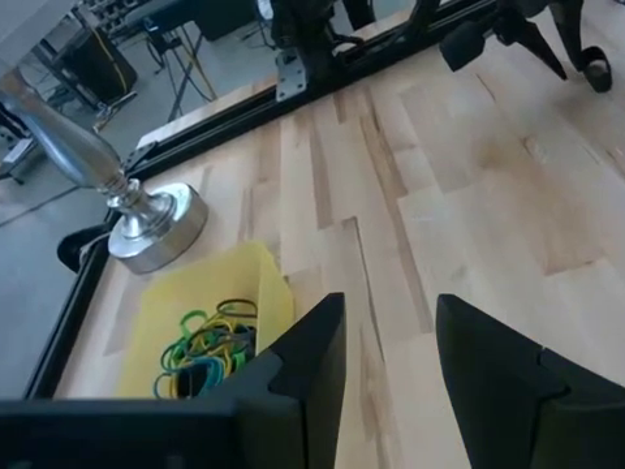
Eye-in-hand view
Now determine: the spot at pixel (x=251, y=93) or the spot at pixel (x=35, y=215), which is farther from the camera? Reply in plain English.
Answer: The more distant is the spot at pixel (x=35, y=215).
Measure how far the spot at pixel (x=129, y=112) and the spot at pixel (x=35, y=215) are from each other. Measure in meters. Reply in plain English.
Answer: That's roughly 1.08 m.
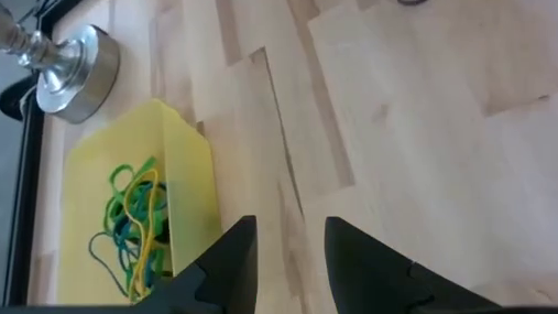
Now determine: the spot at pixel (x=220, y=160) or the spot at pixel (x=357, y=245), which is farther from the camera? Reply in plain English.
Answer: The more distant is the spot at pixel (x=220, y=160).
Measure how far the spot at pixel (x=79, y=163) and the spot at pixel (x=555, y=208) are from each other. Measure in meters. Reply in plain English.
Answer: That's roughly 0.36 m.
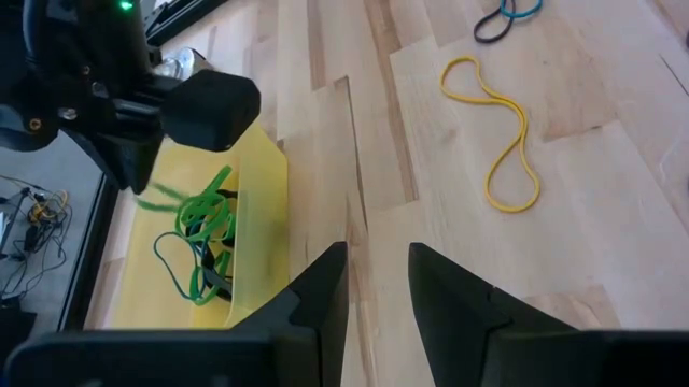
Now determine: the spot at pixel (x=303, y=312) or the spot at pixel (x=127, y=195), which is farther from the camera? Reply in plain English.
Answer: The more distant is the spot at pixel (x=127, y=195).
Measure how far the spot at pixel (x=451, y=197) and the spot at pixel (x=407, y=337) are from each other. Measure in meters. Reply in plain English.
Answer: That's roughly 0.10 m.
